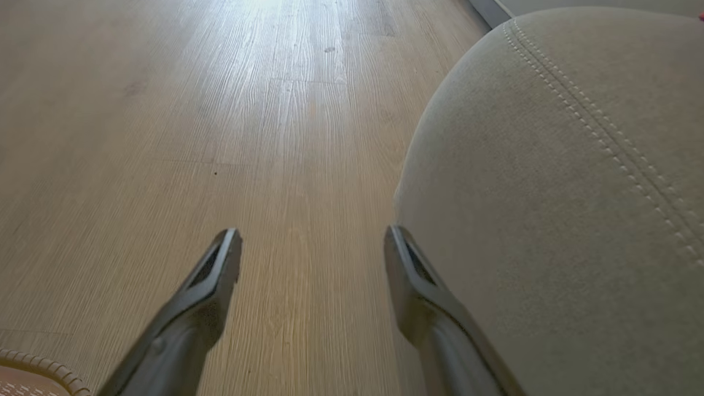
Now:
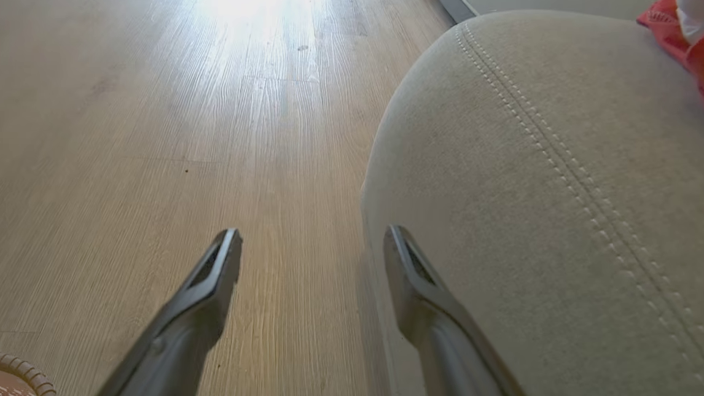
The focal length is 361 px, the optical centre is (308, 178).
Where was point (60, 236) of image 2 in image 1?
[93, 237]
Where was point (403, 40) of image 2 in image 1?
[431, 40]
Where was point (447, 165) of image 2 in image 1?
[499, 171]
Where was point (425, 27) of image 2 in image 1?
[454, 26]
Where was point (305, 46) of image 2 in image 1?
[332, 47]
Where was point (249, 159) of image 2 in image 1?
[277, 161]
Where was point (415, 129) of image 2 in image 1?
[461, 132]
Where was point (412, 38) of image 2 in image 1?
[440, 38]
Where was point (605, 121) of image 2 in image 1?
[683, 125]
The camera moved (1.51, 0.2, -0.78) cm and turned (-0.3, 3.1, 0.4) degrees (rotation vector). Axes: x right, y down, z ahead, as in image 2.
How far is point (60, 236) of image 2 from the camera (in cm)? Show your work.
Match in image 1: (93, 237)
Lens distortion: small
Without the rotation = (93, 237) rotated by (0.3, -3.1, -0.4) degrees = (66, 239)
Shift in x = 66 − 60 = 6 px, too small to triangulate
Depth ≈ 49.5 cm
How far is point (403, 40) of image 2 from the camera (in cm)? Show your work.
Match in image 1: (431, 40)
Lens distortion: small
Without the rotation = (431, 40) rotated by (0.3, -3.1, -0.4) degrees = (409, 39)
Shift in x = 409 − 403 = 6 px, too small to triangulate
Depth ≈ 106.2 cm
